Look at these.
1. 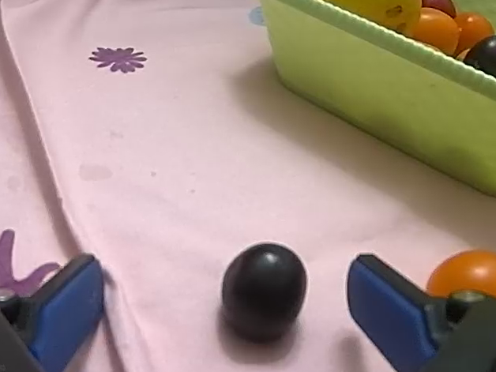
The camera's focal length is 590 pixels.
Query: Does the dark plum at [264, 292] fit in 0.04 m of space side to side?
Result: Yes.
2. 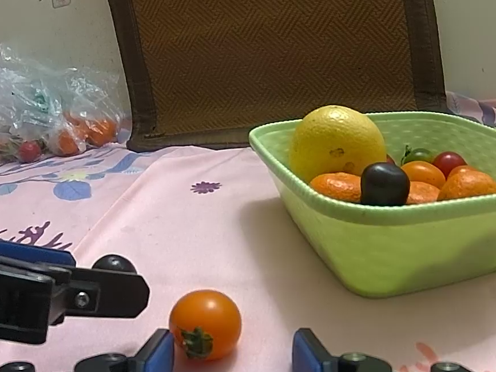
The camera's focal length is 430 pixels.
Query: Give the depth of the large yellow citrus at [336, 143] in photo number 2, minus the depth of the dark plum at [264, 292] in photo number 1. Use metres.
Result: 0.097 m.
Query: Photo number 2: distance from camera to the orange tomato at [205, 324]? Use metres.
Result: 0.155 m.
